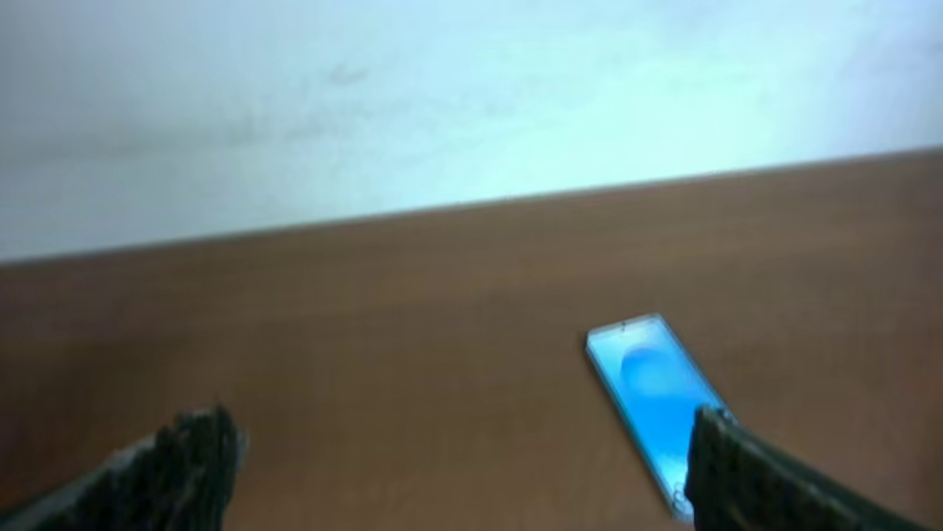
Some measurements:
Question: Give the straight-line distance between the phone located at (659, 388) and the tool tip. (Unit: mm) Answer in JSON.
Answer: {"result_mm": 327}

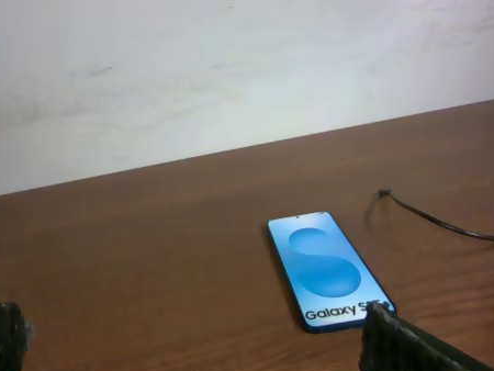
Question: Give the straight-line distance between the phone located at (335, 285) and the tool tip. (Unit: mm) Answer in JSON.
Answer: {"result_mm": 259}

